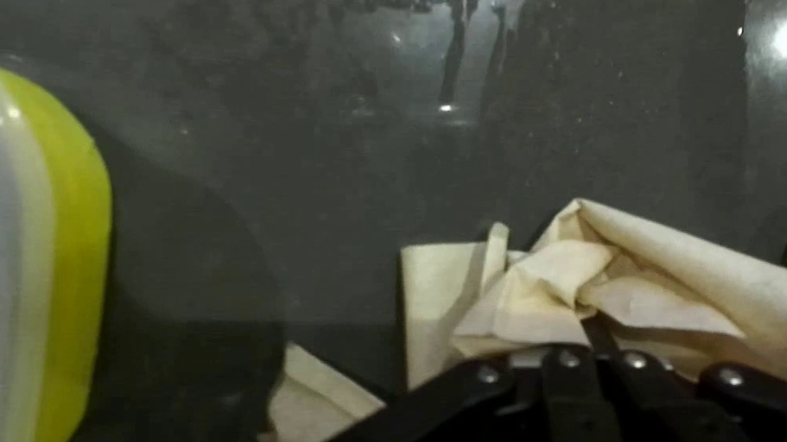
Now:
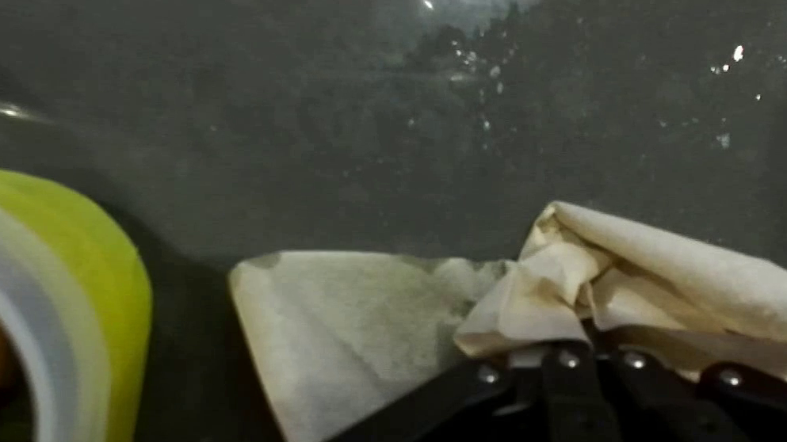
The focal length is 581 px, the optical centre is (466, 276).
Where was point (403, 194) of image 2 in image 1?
[361, 90]
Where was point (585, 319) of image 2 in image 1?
moved
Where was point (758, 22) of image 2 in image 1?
out of view
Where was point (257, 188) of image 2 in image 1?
[215, 86]
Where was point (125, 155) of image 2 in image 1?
[80, 54]
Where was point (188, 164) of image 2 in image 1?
[143, 62]
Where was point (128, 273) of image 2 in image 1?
[82, 151]
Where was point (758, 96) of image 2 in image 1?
out of view
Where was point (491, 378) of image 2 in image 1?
on the gripper
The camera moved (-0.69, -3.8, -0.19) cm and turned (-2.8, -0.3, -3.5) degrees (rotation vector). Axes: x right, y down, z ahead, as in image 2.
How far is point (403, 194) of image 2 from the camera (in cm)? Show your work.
Same point in image 1: (361, 90)
Lens distortion: small
With the camera's turn undone = (361, 90) rotated by (2.8, 0.3, 3.5) degrees = (375, 52)
Disparity in y = 52 - 194 = -142 px
Pixels from centre = 52 - 276 = -224 px
Depth = (focal length · move down - pixels from centre · move ahead) / disparity = (581 · (-3.8) - (-224) · (-0.19)) / (-142) = (-2207.8 - 42.56) / (-142) = -2250.36 / (-142) = 15.8 cm
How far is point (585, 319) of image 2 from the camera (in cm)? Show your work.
Same point in image 1: it moved, so can't triangulate
Depth by eye ≈ 15.3 cm
